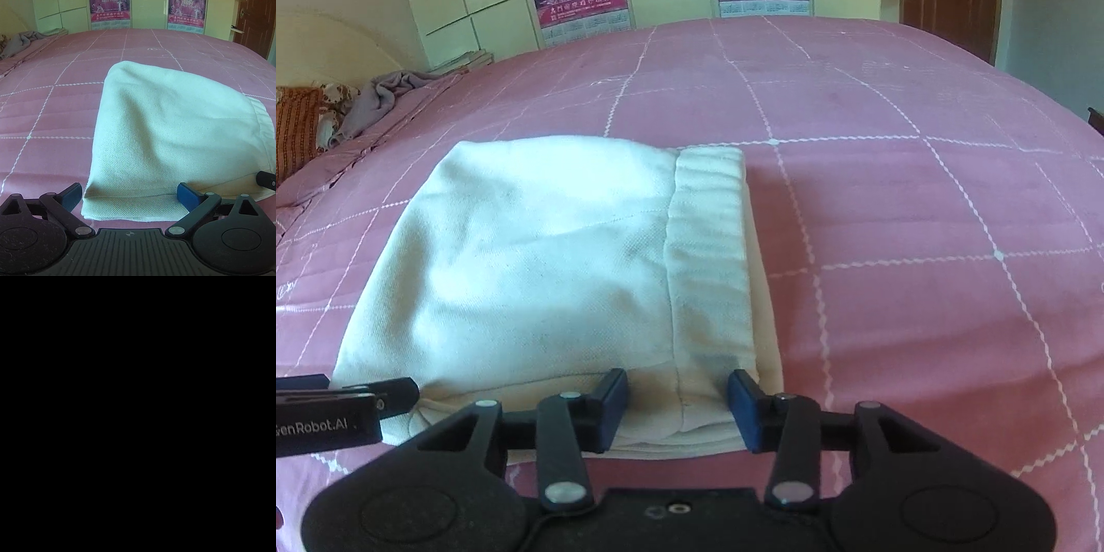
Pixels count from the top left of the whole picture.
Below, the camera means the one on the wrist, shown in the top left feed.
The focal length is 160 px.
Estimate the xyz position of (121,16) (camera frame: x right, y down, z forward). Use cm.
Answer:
(-13.8, -116.9, 119.3)

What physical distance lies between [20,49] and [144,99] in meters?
0.942

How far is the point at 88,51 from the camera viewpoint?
54.6cm

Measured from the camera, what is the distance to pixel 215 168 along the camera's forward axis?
0.558ft

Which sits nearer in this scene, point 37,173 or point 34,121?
point 37,173

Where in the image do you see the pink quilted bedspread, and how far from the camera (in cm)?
[45, 110], 29.2 cm

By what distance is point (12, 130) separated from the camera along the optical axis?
0.855 feet

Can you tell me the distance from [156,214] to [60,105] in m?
0.278

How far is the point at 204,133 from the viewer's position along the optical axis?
205 millimetres

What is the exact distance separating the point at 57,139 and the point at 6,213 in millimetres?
200

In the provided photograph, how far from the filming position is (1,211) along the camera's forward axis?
0.058m

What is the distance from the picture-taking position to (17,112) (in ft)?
0.959

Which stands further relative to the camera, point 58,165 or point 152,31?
point 152,31

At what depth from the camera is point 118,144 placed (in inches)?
7.34

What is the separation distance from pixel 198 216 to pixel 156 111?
173 millimetres

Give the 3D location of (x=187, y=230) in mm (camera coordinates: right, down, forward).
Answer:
(23, 41, 61)

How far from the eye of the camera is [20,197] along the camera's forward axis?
76mm

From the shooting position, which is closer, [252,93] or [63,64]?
[252,93]
